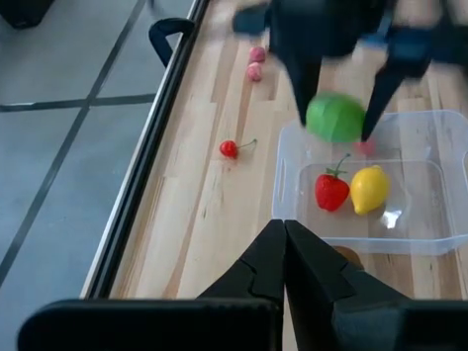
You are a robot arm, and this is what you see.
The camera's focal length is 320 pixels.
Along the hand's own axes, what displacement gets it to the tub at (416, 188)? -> 17.4 centimeters to the right, then 8.1 centimeters down, then 25.6 centimeters forward
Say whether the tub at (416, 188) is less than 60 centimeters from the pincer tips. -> yes
